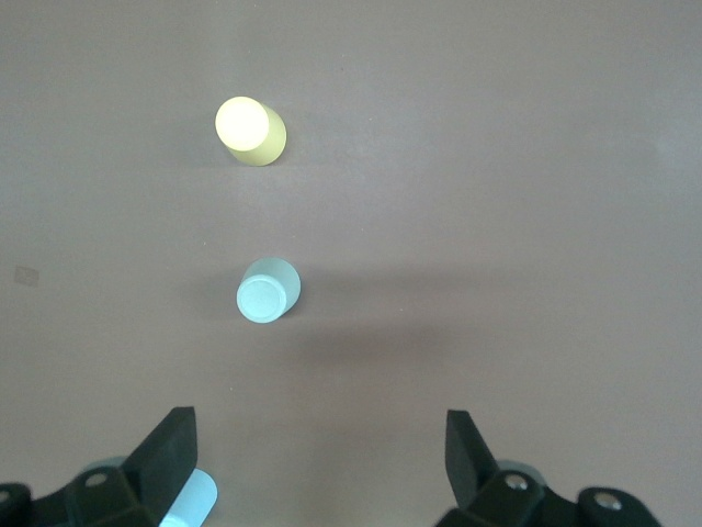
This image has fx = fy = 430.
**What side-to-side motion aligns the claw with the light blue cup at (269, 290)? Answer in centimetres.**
Left by 8.1 cm.

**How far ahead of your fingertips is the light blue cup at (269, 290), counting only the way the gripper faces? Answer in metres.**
0.315 m.

